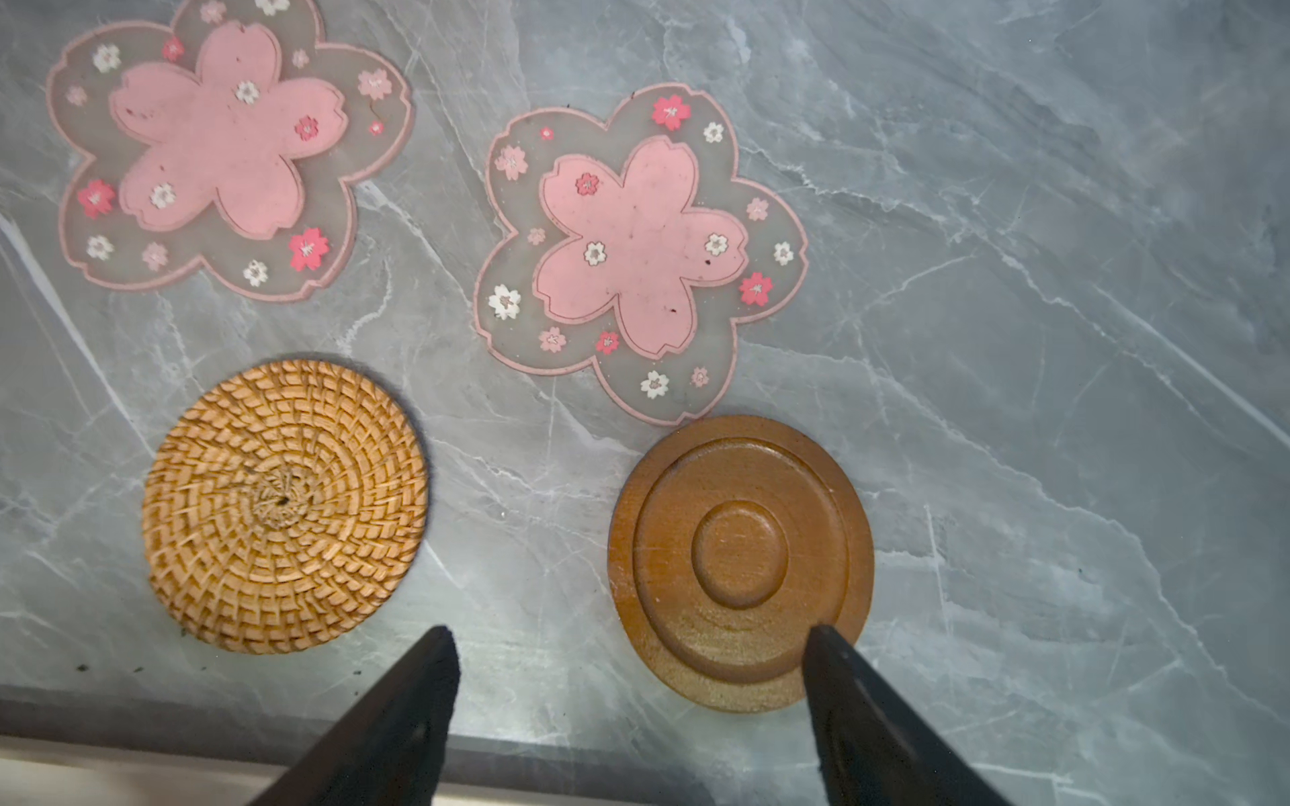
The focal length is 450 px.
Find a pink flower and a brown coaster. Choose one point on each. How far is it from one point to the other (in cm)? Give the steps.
Pink flower: pixel (226, 146), depth ≈ 20.4 cm
Brown coaster: pixel (741, 541), depth ≈ 19.1 cm
Gap across the image ≈ 28.0 cm
Depth gap = 20.4 - 19.1 = 1.3 cm
Total distance = sqrt(gap across the image^2 + depth gap^2) = sqrt(28.0^2 + 1.3^2) = 28.0 cm
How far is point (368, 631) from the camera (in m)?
0.181
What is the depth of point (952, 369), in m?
0.213
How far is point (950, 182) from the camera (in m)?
0.227
